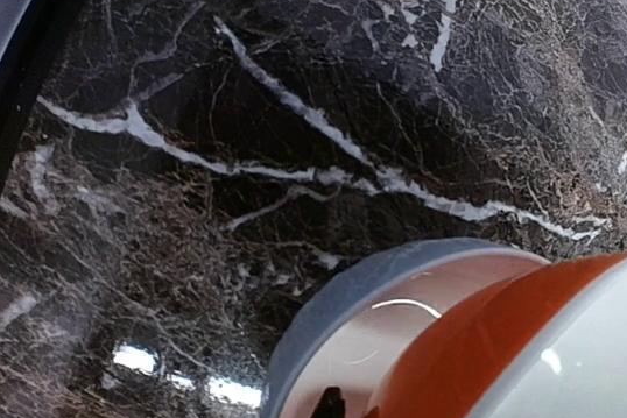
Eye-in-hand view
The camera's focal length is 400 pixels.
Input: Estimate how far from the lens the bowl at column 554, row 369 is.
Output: Around 11.8 centimetres.
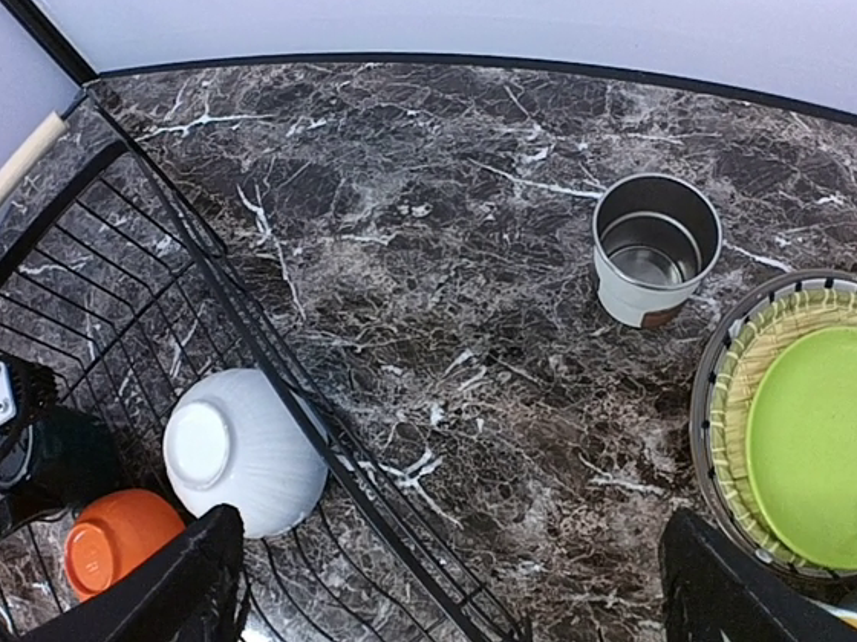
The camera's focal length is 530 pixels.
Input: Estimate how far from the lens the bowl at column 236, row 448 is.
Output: Around 27.2 centimetres.
